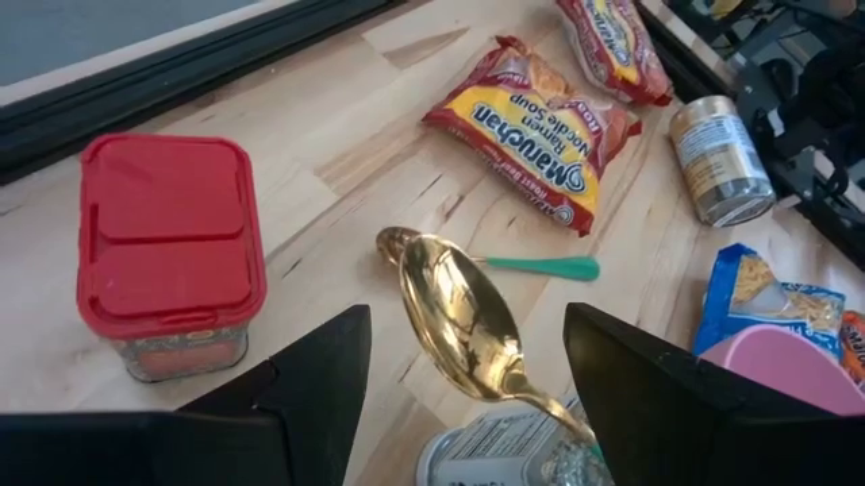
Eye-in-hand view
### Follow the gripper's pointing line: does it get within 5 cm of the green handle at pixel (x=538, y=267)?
No

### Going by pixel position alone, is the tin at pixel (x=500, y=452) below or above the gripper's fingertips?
Below

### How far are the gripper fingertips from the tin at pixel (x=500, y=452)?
7.1 cm

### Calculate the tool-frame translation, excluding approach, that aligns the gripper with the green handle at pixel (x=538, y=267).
Right by 5.9 cm; down by 5.8 cm

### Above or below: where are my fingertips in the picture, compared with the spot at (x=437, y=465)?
Above

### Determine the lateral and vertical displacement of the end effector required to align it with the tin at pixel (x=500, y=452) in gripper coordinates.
Right by 1.3 cm; down by 6.6 cm

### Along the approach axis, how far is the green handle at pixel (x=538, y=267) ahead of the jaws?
17.6 cm

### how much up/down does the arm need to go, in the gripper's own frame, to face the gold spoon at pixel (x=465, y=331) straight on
Down by 0.7 cm

